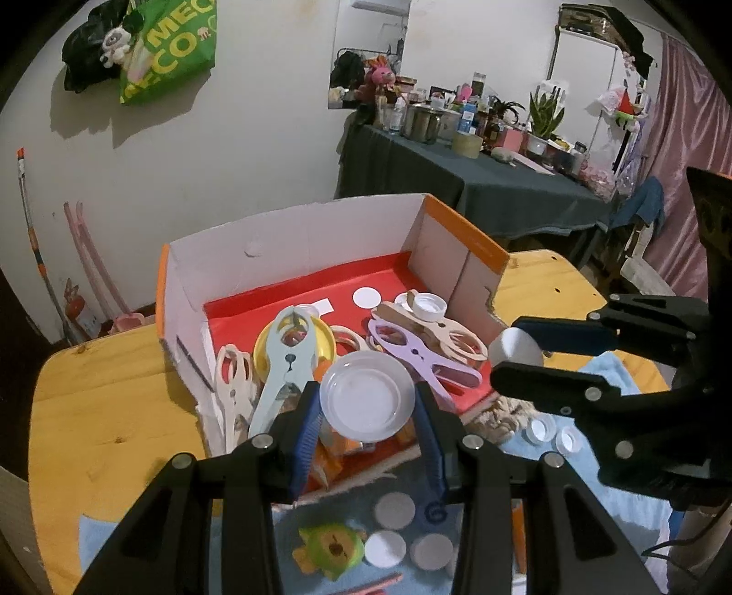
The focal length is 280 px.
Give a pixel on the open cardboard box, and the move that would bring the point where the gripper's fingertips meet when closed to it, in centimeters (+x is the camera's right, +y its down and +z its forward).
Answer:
(293, 243), offset (-7.3, -10.9, 13.6)

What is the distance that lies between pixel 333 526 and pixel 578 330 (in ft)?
0.622

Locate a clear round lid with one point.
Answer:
[367, 403]

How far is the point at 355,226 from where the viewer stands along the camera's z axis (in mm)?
289

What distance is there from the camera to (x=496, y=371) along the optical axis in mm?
112

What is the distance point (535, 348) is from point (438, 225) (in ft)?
0.692

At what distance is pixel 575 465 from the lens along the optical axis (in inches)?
7.96

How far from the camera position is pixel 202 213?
94.2cm

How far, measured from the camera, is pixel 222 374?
0.740 ft

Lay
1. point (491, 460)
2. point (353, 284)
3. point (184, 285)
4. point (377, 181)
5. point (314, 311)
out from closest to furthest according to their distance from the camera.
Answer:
point (491, 460), point (184, 285), point (314, 311), point (353, 284), point (377, 181)

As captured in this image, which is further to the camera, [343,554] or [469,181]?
[469,181]

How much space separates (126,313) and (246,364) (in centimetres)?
132.2

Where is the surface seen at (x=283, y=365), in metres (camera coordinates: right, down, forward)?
(-0.056, 0.032, 0.181)

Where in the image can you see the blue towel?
[609,375]

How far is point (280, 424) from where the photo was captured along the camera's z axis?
0.296 feet

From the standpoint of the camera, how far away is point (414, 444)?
205 mm

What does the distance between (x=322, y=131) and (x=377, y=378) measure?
1.119 m

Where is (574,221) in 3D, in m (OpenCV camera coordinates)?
(0.873, -0.403, 0.888)

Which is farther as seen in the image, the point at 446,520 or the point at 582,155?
the point at 582,155

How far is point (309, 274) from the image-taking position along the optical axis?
303 mm
